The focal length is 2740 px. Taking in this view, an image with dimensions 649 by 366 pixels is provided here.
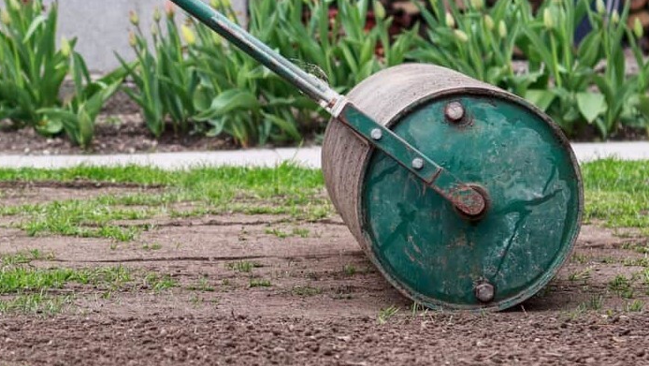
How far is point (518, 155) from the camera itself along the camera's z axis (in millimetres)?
6681

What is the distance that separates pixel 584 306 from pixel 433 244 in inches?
18.2

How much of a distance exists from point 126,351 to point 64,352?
13 centimetres

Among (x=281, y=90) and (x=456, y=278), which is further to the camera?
(x=281, y=90)

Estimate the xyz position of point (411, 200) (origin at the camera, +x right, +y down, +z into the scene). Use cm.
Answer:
(21, 4, 666)

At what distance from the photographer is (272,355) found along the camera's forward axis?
18.6 feet

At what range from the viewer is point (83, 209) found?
33.4 ft

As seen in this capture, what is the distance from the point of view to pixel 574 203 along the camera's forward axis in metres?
6.77

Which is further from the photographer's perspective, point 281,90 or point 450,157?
point 281,90

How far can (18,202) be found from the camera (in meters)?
10.7

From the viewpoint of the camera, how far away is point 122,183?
11.6 meters

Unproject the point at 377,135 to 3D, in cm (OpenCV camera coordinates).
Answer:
(13, -11, 654)

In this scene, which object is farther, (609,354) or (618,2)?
(618,2)

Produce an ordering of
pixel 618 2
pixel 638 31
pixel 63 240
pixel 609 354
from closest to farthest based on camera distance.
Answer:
pixel 609 354 → pixel 63 240 → pixel 638 31 → pixel 618 2

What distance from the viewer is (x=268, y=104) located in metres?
14.1

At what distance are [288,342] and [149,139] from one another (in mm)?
8836

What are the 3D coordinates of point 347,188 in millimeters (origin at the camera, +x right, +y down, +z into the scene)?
(58, 14, 6958)

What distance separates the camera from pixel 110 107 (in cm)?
1622

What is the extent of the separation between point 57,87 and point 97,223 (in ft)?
15.7

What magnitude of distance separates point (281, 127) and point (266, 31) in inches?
27.3

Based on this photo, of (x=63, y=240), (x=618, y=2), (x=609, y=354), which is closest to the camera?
(x=609, y=354)

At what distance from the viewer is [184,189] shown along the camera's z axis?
1113cm

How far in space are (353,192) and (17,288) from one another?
1.12 metres
